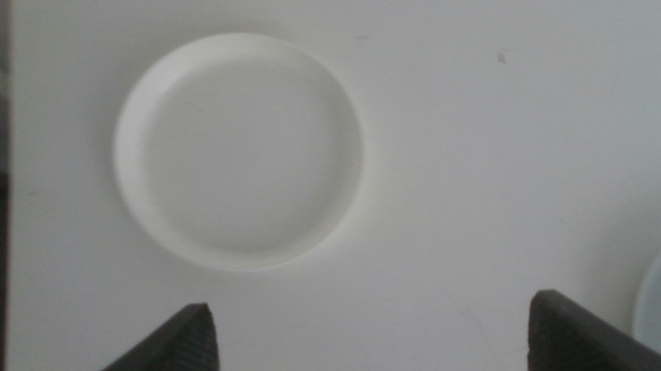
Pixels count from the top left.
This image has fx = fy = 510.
<question>With a tolerance of 4.1 centimetres, is the gripper pointed at the white bowl at (238, 147)? True or false?</question>
<answer>false</answer>
<question>Distance from the jaw tips to the white bowl at (238, 147) along the approach axis in centimetres?</question>
<answer>28.0 centimetres</answer>
